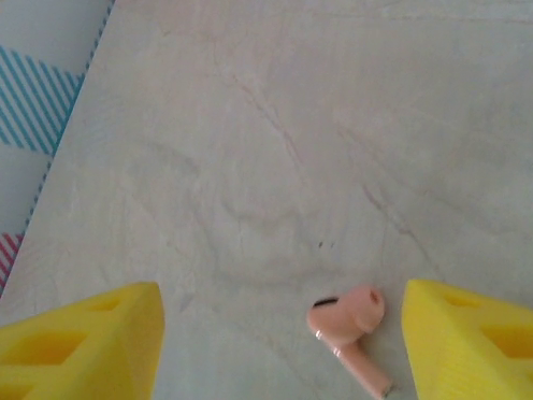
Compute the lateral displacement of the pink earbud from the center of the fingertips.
right: 17 millimetres
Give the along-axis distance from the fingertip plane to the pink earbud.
19 millimetres
